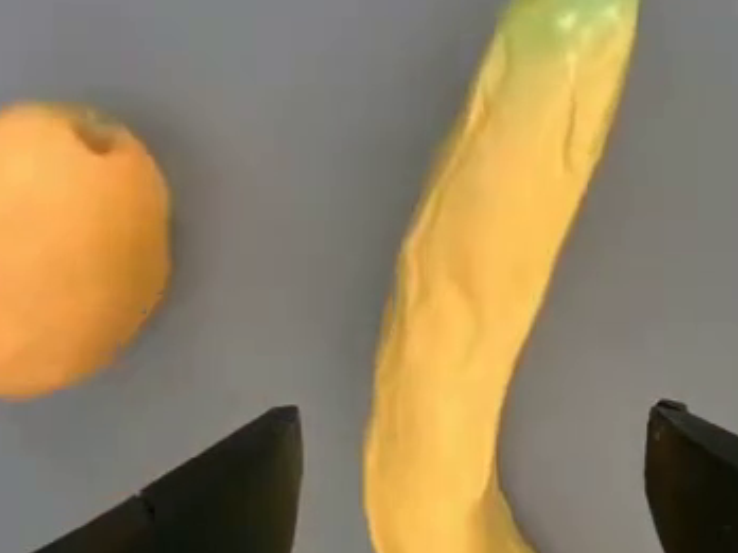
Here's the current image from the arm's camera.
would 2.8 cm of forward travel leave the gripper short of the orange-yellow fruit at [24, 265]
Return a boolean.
true
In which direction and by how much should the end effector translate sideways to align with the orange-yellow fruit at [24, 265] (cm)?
For the orange-yellow fruit at [24, 265]: 9.4 cm left.
